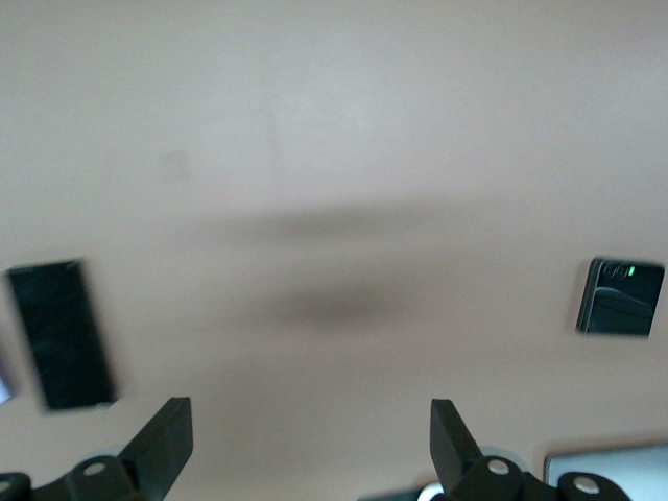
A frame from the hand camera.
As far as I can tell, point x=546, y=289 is 42.4cm from the camera.
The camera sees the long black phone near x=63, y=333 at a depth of 40.4cm.
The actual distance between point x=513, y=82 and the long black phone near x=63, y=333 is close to 50.3cm.
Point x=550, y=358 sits 44.3cm from the camera.
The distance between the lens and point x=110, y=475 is 10.2cm.
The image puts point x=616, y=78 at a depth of 37.9cm.
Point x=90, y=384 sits 41.7cm from the camera.
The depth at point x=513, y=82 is 37.6cm.
